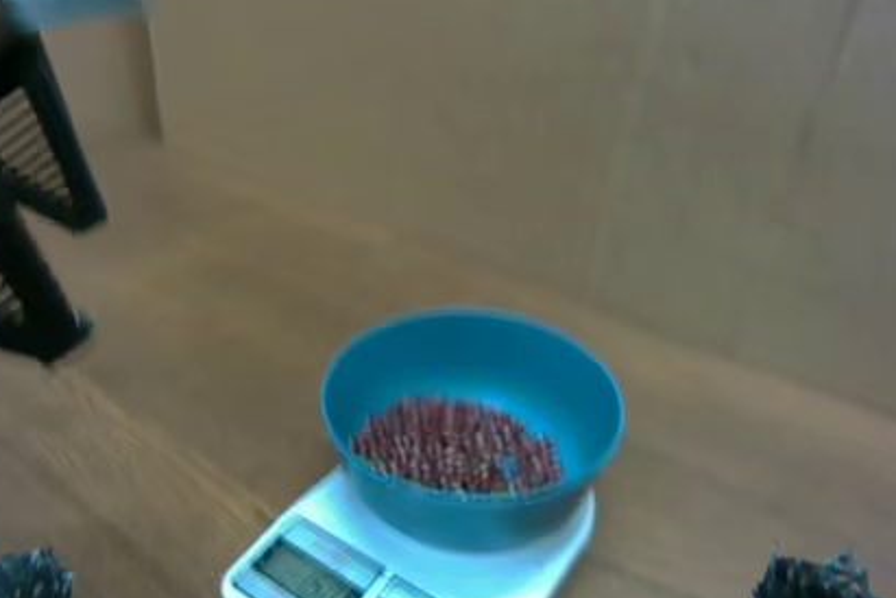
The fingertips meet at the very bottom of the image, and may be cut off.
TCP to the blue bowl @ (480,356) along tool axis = 351 millimeters
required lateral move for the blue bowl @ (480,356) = Right
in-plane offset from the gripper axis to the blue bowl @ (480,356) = 41 millimeters to the right, then 139 millimeters down
